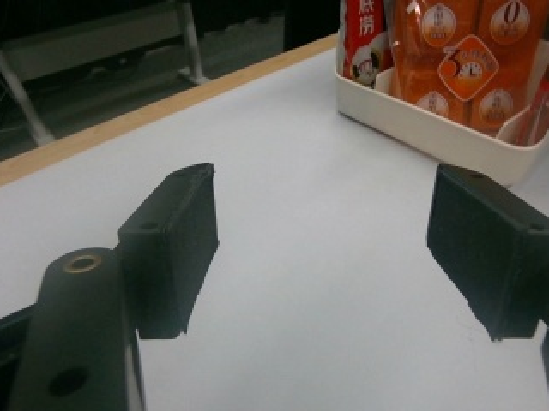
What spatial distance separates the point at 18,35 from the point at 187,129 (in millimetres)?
1701

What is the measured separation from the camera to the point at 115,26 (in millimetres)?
1603

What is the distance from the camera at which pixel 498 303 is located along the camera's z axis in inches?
3.05

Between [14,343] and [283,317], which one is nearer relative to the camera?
[14,343]

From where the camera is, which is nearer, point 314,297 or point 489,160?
point 314,297

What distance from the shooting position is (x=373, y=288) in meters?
0.27

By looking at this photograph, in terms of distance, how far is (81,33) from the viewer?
153.4cm

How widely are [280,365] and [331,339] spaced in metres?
0.04

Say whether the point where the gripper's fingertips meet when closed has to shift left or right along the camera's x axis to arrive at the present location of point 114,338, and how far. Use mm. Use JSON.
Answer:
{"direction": "left", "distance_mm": 36}

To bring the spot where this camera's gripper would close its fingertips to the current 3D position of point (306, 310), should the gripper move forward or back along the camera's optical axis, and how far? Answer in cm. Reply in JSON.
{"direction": "forward", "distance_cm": 14.9}

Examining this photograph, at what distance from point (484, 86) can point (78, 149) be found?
43.9 centimetres

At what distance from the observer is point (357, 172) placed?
1.189 feet

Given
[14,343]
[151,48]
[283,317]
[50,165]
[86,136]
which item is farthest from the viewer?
[151,48]

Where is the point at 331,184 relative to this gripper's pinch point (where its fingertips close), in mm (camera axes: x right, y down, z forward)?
(43, -16, 244)

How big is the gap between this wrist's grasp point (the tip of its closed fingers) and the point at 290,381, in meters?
0.16

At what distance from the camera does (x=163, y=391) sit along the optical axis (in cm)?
22.3

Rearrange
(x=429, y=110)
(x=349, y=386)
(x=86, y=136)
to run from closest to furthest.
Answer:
(x=349, y=386)
(x=429, y=110)
(x=86, y=136)

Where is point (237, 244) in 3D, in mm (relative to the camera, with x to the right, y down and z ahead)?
(-29, 31, 303)

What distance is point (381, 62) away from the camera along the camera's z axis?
1.286 feet

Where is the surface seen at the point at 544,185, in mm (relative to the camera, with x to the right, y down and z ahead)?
(259, -19, 337)

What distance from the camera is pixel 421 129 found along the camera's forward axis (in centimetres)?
35.6

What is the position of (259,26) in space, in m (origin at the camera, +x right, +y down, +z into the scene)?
(-0.096, -1.220, 2.541)

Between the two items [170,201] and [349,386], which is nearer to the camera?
[170,201]

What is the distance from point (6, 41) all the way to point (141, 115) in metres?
1.31

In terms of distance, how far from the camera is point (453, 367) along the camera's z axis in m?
0.22

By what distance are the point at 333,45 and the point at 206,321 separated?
538mm

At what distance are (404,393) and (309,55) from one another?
20.75 inches
